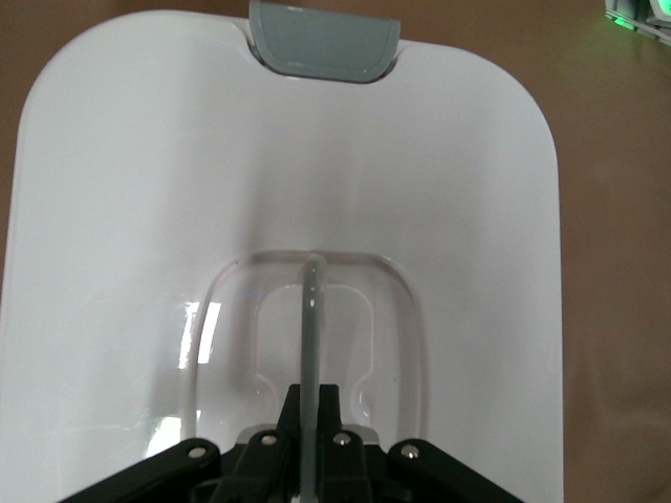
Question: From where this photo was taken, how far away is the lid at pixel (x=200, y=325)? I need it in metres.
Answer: 0.186 m

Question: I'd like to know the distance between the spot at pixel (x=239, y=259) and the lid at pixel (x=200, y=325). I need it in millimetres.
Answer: 35 mm

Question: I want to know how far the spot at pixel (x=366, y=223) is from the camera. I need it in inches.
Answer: 8.0 in

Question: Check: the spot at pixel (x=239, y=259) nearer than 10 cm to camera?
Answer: no

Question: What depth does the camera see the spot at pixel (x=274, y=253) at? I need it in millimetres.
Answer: 195 mm

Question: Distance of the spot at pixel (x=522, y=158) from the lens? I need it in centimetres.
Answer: 20.4 cm

